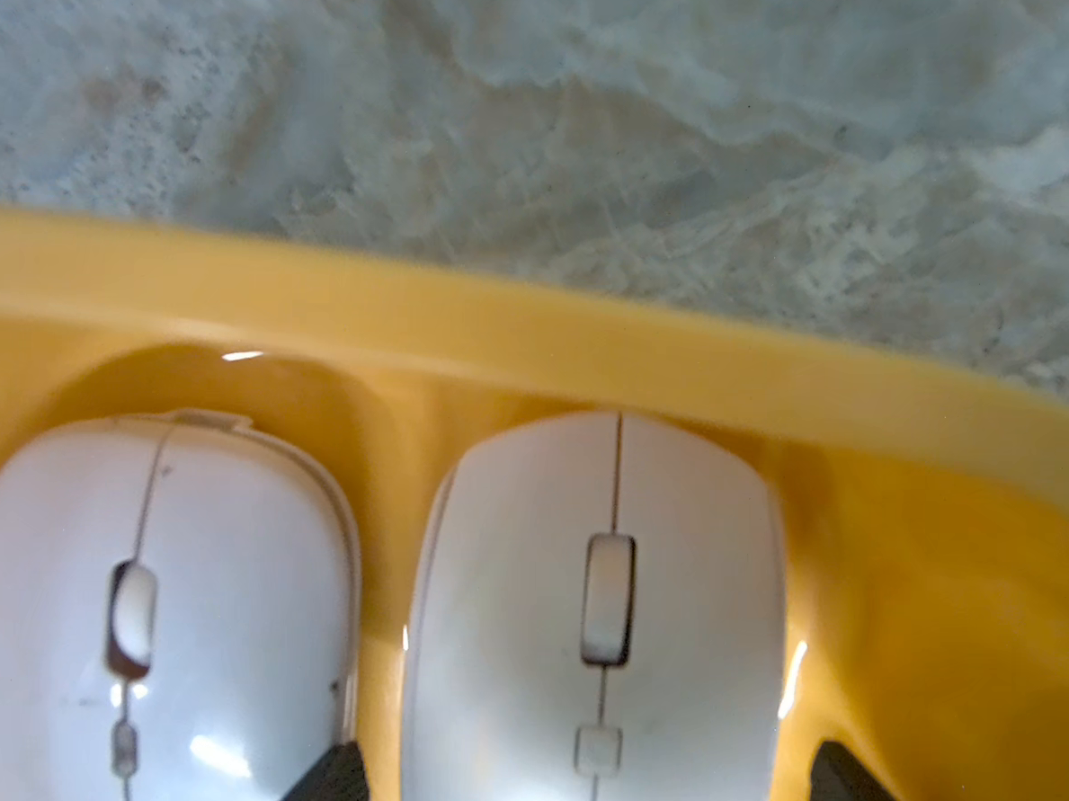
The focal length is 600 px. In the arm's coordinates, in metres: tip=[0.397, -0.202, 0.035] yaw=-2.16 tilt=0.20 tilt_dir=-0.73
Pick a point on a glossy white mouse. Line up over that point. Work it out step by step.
Glossy white mouse: pixel (165, 555)
Going straight down, the gripper lands at: (583, 763)
Offset right in the image ≈ -0.061 m
Offset up in the image ≈ 0.033 m
Image right, in the arm's axes = (cos(yaw), sin(yaw)) = (cos(-2.16), sin(-2.16)) = (-0.556, -0.831)
Image up, in the arm's axes = (-sin(yaw), cos(yaw)) = (0.831, -0.556)
Move = offset right × image right + offset up × image up = -0.061 × (-0.556, -0.831) + 0.033 × (0.831, -0.556) = (0.061, 0.032) m
New position = tip + move = (0.397, -0.202) + (0.061, 0.032) = (0.458, -0.170) m
Distance to move = √(0.061² + 0.032²) = 0.069 m
Lined up to begin with (within 0.02 m)? 0.069 ≥ 0.02, so no
